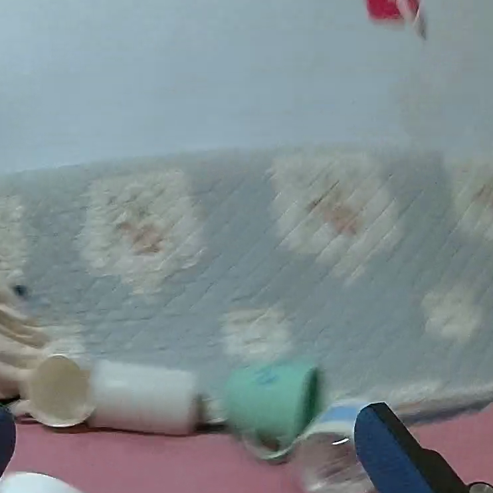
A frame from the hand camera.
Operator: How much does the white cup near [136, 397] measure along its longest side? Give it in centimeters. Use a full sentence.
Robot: Lengthwise, the white cup near [136, 397] comes in at around 11.5 cm.
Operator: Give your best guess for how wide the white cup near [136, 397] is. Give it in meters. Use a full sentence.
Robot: The physical width of the white cup near [136, 397] comes out to 0.072 m.
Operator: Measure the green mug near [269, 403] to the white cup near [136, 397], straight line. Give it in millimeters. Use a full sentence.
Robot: The real-world distance between the green mug near [269, 403] and the white cup near [136, 397] is approximately 138 mm.
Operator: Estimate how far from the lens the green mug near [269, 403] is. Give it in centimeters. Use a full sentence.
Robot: Seen from the camera, the green mug near [269, 403] lies at a depth of 38.4 cm.
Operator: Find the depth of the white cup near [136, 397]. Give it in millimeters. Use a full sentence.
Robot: Measured from the camera, the white cup near [136, 397] is 417 mm away.
